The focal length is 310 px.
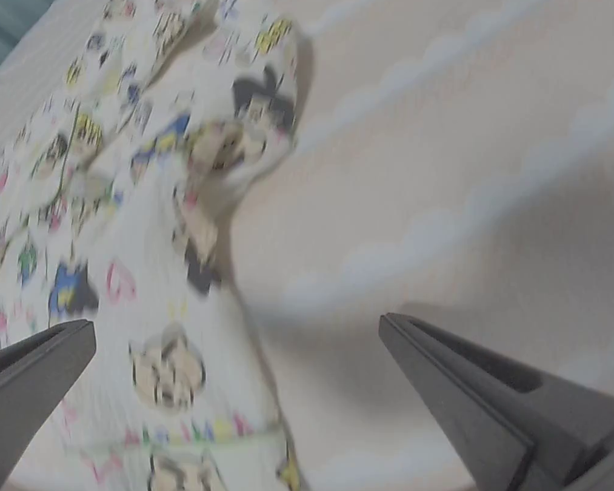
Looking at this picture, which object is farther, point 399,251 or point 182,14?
point 182,14

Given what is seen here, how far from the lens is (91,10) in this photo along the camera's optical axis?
404mm

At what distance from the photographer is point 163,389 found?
137 millimetres

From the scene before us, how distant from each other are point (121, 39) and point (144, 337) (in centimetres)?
31.5

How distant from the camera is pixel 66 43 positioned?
1.290 ft

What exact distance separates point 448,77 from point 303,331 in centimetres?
13.8

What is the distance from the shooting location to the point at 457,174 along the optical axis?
13.1cm

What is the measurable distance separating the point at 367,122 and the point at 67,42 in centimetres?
62.3

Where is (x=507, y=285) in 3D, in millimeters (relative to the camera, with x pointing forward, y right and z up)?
(116, 76, -18)

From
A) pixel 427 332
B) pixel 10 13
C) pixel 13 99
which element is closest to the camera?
pixel 427 332

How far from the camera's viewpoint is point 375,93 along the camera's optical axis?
0.502ft

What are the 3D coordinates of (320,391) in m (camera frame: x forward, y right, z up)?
(0.130, 0.007, -0.060)

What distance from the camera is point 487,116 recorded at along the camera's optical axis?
0.130 metres

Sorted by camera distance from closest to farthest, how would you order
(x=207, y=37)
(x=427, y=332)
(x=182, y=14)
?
(x=427, y=332) < (x=182, y=14) < (x=207, y=37)

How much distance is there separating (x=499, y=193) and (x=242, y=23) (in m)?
0.201

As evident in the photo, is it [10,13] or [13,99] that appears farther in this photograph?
[10,13]

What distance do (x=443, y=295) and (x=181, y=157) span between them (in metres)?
0.135

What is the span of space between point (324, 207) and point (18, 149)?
46.4 cm

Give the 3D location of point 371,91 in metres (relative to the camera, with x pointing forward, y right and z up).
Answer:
(0.154, 0.037, 0.078)

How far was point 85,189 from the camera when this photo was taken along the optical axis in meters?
0.207

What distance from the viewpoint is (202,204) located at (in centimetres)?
15.6

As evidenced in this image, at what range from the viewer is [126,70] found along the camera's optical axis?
8.89 inches
